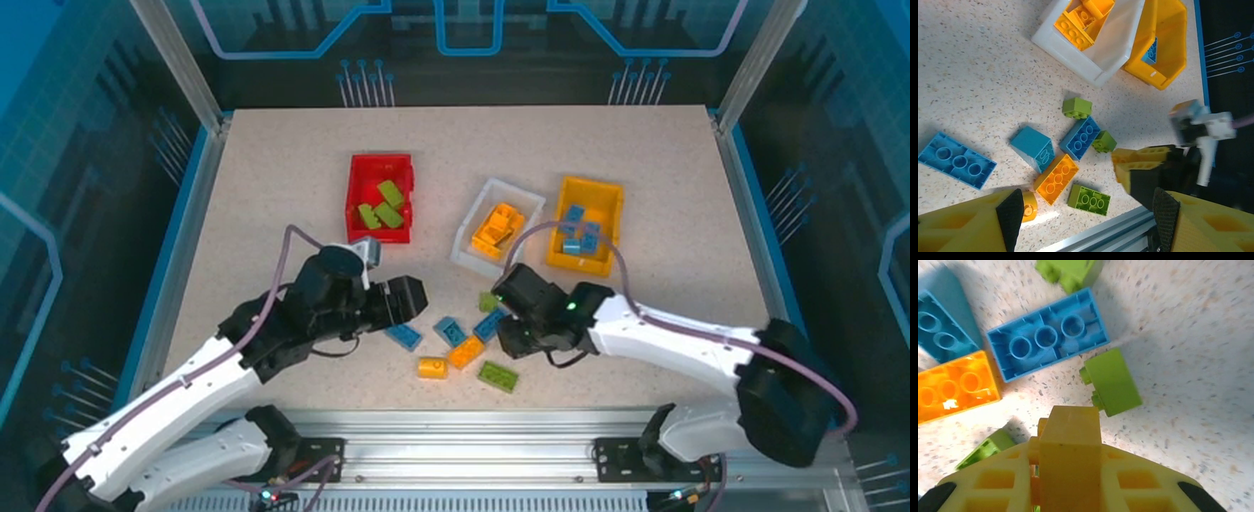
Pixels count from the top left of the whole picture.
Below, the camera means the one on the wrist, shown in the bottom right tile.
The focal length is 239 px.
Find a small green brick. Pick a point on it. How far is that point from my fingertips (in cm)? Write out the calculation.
Where the fingertips would meet: at (1065, 456), depth: about 9.3 cm
Small green brick: at (1110, 381), depth: about 12.0 cm
Forward = object depth - fingertip depth = 12.0 - 9.3 = 2.7 cm
Right of the fingertips: about 2.3 cm
Down from the fingertips: about -2.8 cm
Total distance = sqrt(forward^2 + right^2 + down^2) = sqrt(2.7^2 + 2.3^2 + (-2.8)^2) = 4.5 cm
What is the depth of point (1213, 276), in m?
0.137
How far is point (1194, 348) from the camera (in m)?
0.142
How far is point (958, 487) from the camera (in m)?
0.061
